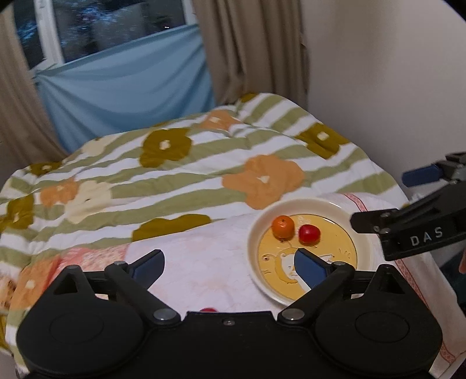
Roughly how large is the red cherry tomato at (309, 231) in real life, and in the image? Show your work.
Real span ~ 3.1 cm
Endpoints: (308, 244), (310, 224)
Span in pixels = sqrt((310 - 308)**2 + (244 - 224)**2) = 20 px
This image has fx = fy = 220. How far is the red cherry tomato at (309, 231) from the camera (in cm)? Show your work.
Distance from the camera = focal length * real span / span in pixels = 220 * 3.1 / 20 = 34.1 cm
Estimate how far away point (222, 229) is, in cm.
39.4
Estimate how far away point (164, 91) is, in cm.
127.3
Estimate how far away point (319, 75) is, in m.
1.091
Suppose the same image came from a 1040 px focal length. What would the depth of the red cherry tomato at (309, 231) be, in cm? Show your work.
Distance from the camera = focal length * real span / span in pixels = 1040 * 3.1 / 20 = 161.2 cm
